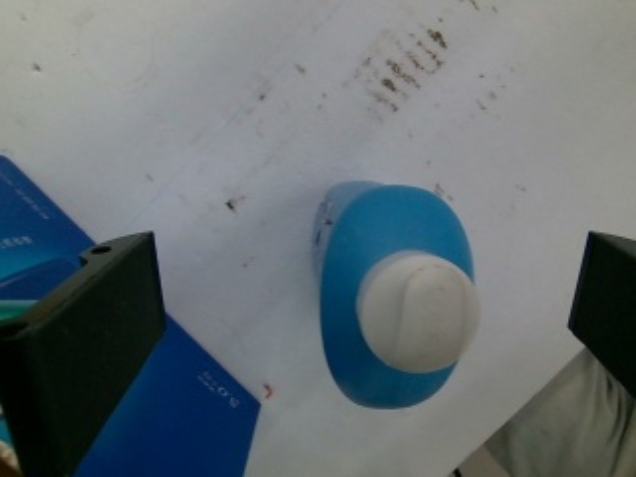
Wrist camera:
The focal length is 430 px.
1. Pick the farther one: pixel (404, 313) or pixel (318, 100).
pixel (318, 100)
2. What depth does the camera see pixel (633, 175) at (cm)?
30.2
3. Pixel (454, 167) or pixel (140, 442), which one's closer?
pixel (140, 442)
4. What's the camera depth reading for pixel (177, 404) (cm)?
23.4
